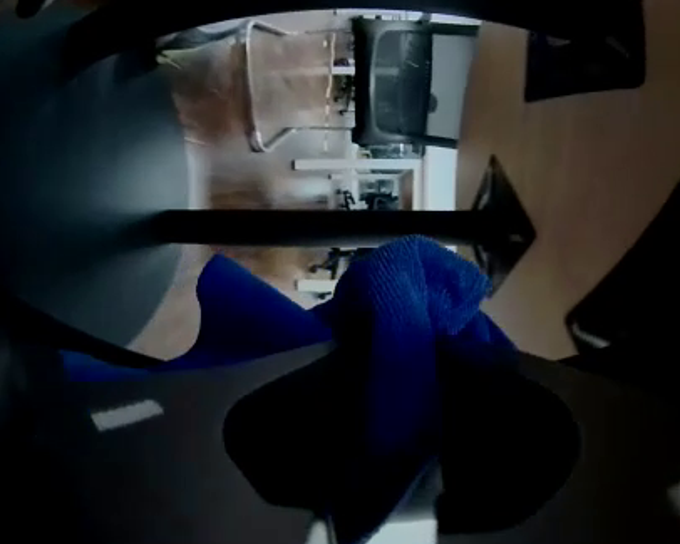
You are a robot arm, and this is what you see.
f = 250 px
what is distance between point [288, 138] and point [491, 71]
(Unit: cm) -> roughly 105.2 centimeters
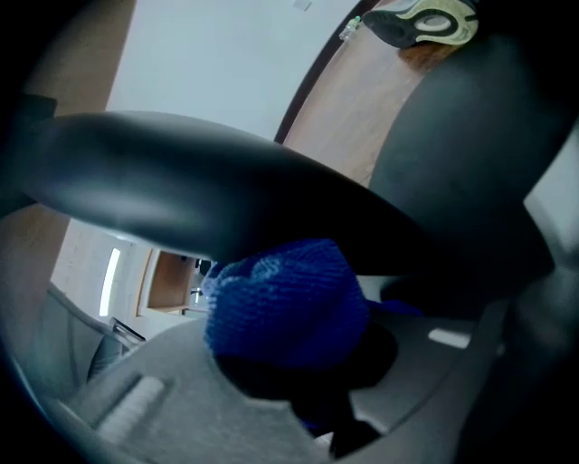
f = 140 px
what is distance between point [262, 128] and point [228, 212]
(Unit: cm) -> roughly 132.4 centimeters
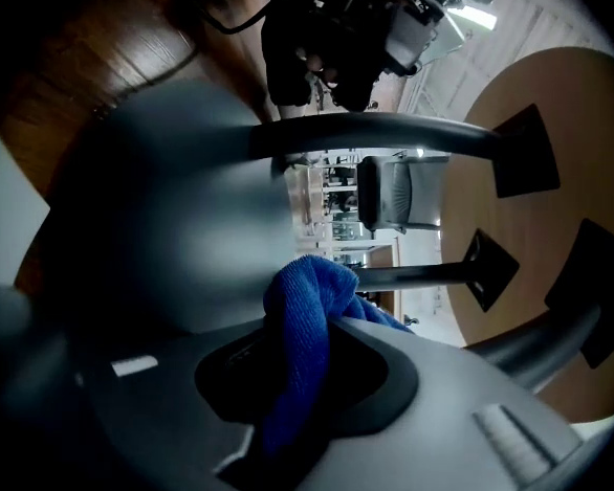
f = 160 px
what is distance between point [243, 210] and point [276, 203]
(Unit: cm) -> roughly 18.1 centimeters
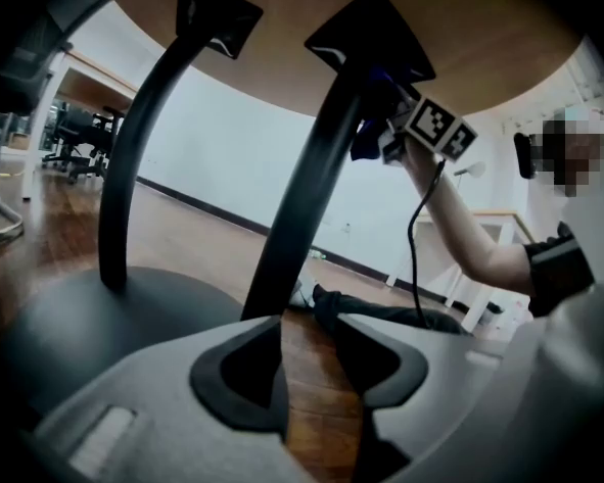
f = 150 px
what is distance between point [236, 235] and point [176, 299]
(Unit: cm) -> roughly 85.6 centimeters
